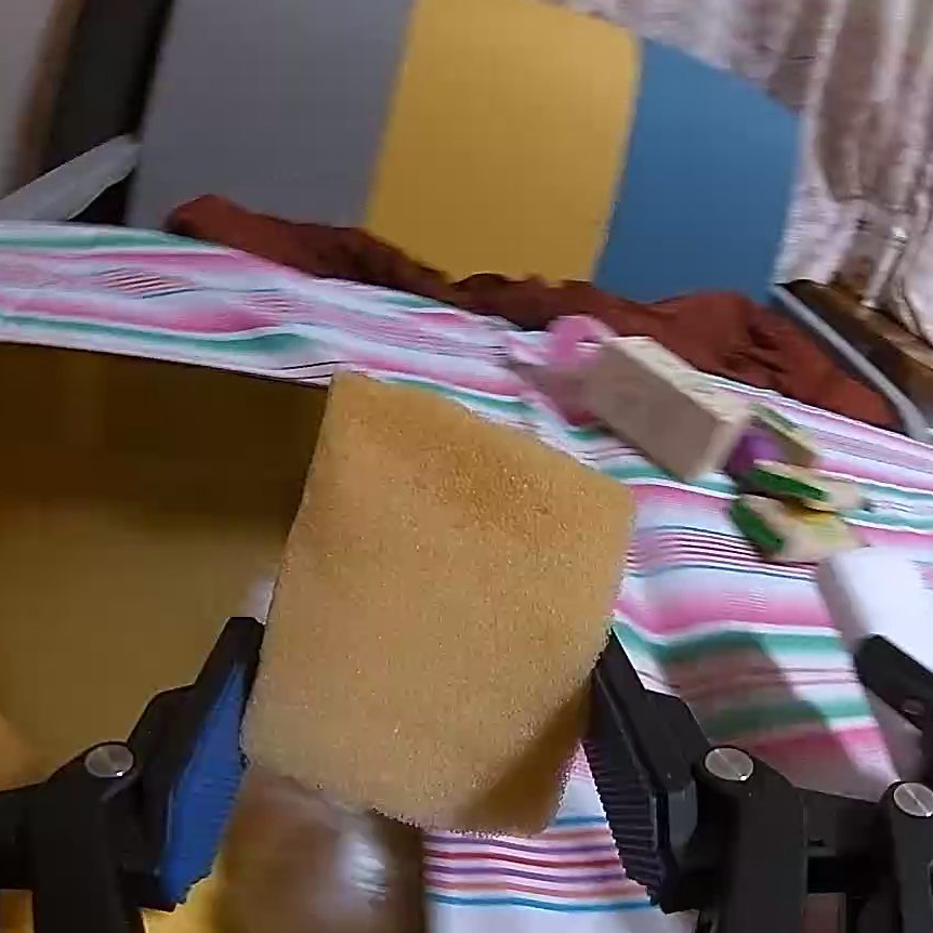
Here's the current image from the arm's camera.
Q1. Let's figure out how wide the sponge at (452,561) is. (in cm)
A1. Approximately 5.4 cm.

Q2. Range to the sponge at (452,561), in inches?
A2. The camera is 4.1 in from the sponge at (452,561).

